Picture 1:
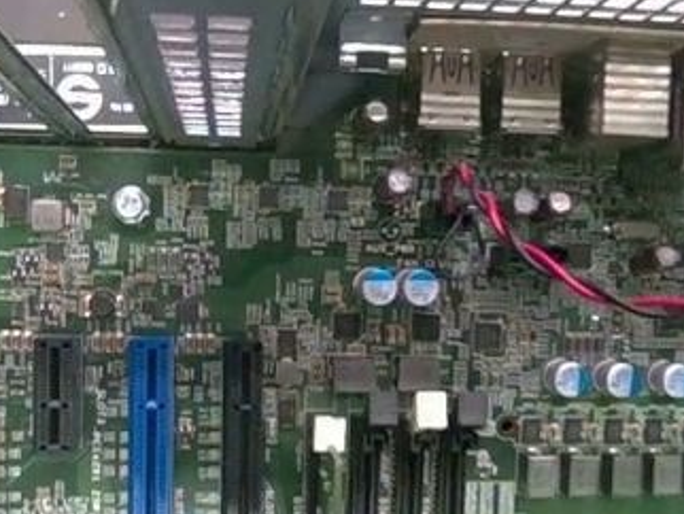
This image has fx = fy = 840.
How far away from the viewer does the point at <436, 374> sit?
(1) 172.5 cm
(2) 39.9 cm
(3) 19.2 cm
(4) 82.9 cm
(3) 19.2 cm
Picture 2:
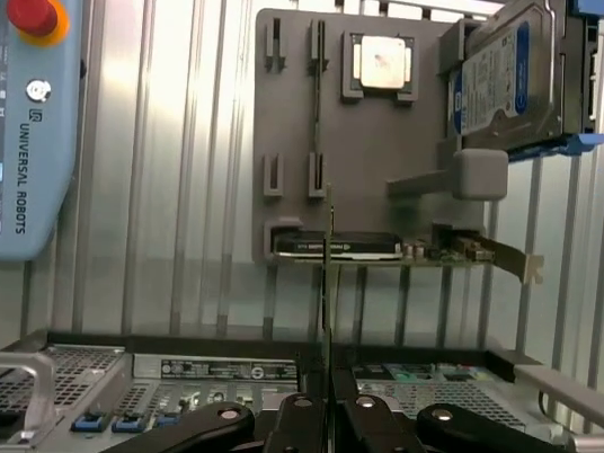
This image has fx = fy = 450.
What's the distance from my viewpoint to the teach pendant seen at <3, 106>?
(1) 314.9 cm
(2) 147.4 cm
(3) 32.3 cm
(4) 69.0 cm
(3) 32.3 cm
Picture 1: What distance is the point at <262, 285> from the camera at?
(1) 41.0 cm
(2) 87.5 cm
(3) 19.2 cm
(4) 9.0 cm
(3) 19.2 cm
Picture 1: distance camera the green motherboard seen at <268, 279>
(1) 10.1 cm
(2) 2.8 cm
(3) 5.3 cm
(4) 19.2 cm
(4) 19.2 cm
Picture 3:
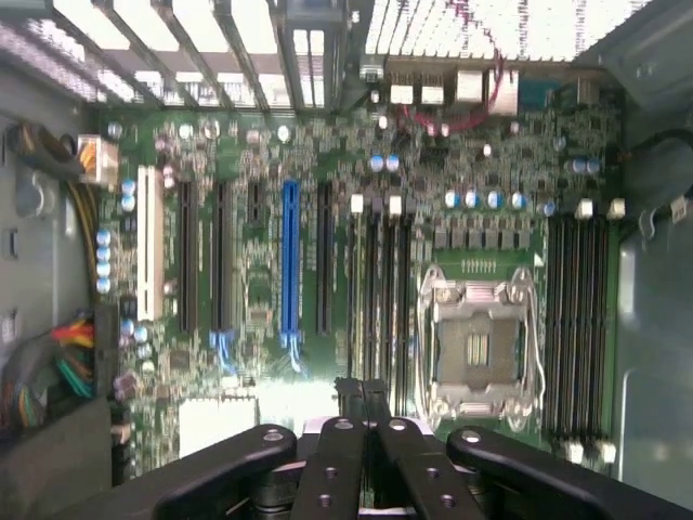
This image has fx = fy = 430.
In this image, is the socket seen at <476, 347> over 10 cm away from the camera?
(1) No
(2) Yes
(2) Yes
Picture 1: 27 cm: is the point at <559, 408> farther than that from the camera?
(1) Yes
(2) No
(2) No
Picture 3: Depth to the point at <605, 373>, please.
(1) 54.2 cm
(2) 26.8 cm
(2) 26.8 cm
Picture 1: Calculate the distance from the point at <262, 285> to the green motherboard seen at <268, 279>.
0.2 cm
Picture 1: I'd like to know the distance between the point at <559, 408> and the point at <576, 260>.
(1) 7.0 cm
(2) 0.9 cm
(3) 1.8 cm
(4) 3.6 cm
(4) 3.6 cm
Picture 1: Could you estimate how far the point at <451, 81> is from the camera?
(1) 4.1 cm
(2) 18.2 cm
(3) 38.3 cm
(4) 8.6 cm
(2) 18.2 cm
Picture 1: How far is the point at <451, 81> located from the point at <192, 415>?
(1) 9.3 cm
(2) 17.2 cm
(1) 9.3 cm
